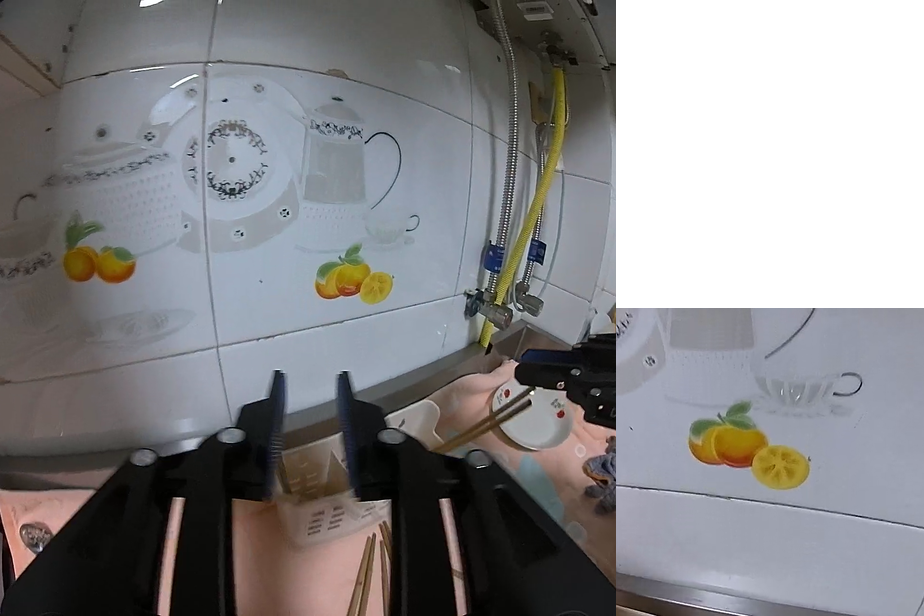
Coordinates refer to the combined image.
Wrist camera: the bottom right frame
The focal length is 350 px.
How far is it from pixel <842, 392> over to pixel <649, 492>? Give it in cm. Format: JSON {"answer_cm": 19.0}
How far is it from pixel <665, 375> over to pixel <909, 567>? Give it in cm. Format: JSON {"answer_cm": 26.5}
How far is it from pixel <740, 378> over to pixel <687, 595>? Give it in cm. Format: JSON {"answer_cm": 21.9}
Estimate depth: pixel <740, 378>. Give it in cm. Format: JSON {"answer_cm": 25.9}
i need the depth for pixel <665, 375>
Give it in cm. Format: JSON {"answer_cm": 26.6}
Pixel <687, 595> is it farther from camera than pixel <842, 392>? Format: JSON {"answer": true}
